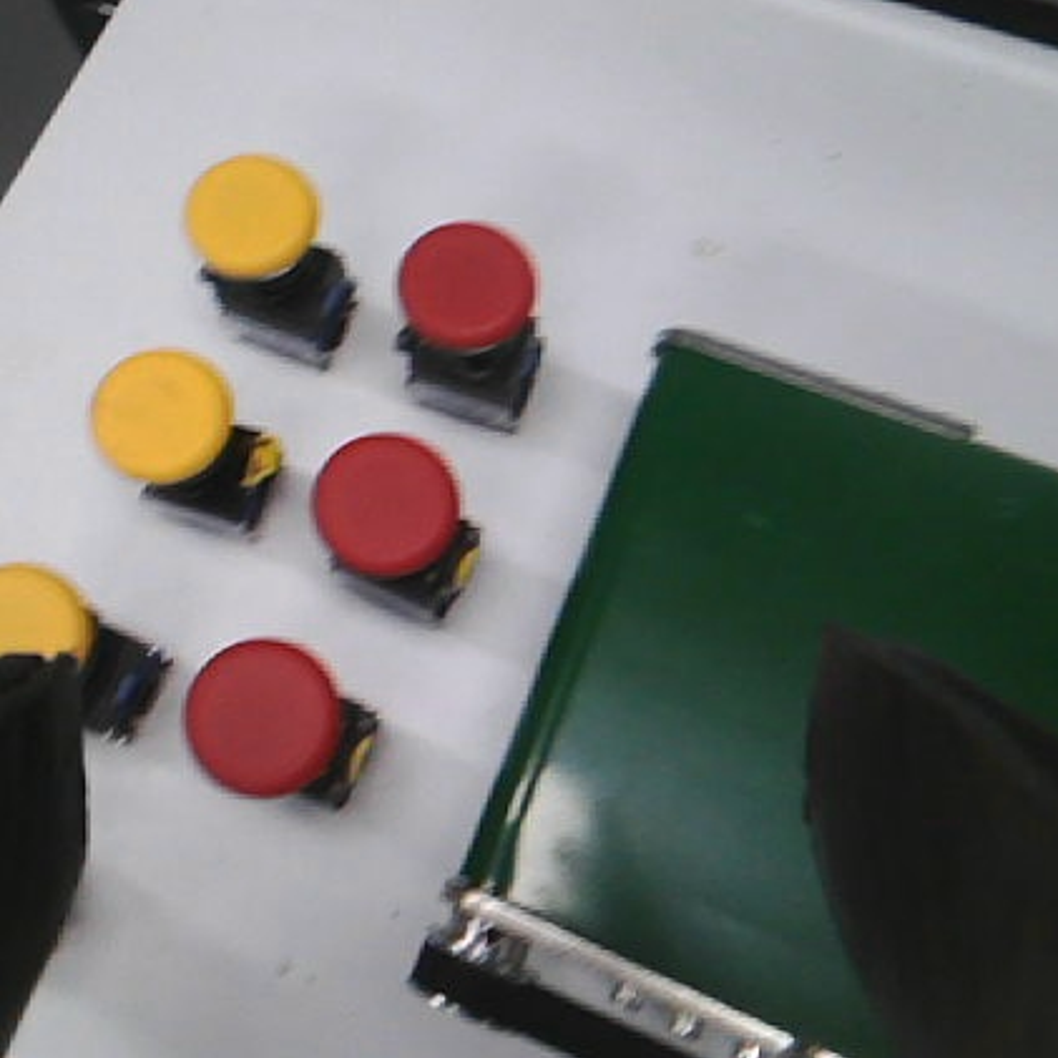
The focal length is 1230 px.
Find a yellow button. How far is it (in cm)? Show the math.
Location: (252, 207)
Opposite edges: (187, 217), (317, 217)
Size in pixels = 317 - 187 = 130 px
True size ≈ 3.6 cm
Depth = focal length · true size / size in pixels = 1230 · 3.6 / 130 = 34.1 cm
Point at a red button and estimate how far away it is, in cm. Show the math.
Location: (466, 282)
Opposite edges: (398, 286), (534, 286)
Size in pixels = 534 - 398 = 136 px
True size ≈ 3.6 cm
Depth = focal length · true size / size in pixels = 1230 · 3.6 / 136 = 32.6 cm
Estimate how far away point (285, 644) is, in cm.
29.9
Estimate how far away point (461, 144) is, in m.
0.43
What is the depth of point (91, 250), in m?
0.42
